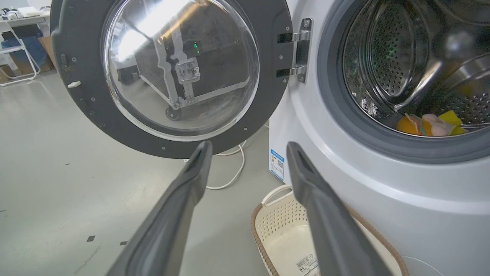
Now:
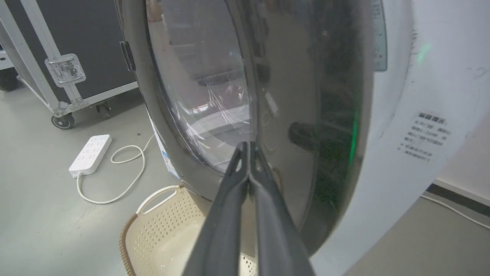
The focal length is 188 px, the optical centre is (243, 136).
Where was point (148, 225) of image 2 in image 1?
[267, 216]
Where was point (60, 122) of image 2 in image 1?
[172, 114]
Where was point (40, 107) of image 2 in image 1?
[152, 100]
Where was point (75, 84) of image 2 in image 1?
[192, 83]
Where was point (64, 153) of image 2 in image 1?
hidden
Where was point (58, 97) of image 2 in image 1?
[178, 92]
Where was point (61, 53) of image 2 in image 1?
[187, 56]
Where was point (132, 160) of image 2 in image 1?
[232, 155]
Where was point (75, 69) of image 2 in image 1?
[195, 70]
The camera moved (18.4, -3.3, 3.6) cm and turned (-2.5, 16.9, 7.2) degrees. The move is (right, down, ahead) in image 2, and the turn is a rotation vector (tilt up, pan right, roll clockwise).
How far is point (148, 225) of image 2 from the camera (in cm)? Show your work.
Match in image 1: (267, 216)
Lens distortion: small
Corrected for the turn = (267, 216) rotated by (2.5, -16.9, -7.2) degrees = (221, 206)
Shift in x = 221 - 148 = 73 px
Pixels from centre = 221 - 243 = -22 px
Depth = (focal length * move right - pixels from centre * move ahead) / shift = (188 * 18.4 - (-22) * 3.6) / 73 = (3459.2 - (-79.2)) / 73 = 3538.4 / 73 = 48.5 cm
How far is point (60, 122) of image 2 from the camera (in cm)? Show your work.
Match in image 1: (172, 114)
Lens distortion: too large to triangulate
Depth ~ 97.6 cm
